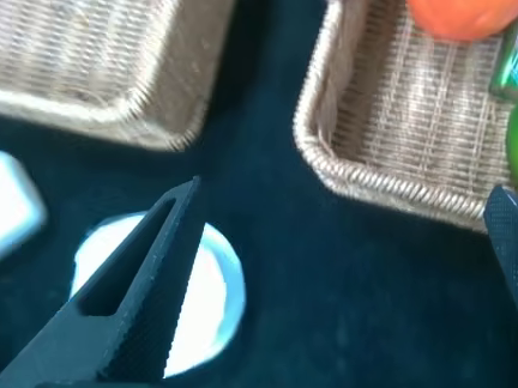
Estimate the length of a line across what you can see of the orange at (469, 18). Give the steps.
Physical span ≈ 5.3 cm
Edges: (414, 18), (515, 18)
Span in the image = 515 − 414 = 101 px
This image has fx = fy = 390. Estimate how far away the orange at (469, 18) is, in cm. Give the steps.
Depth = focal length × physical span ÷ span in the image = 390 × 5.3 ÷ 101 = 20.5 cm
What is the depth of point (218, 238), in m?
0.257
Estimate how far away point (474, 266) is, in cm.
23.9
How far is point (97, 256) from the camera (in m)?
0.236
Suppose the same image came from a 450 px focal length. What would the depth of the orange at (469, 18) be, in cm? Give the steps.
Depth = focal length × physical span ÷ span in the image = 450 × 5.3 ÷ 101 = 23.6 cm
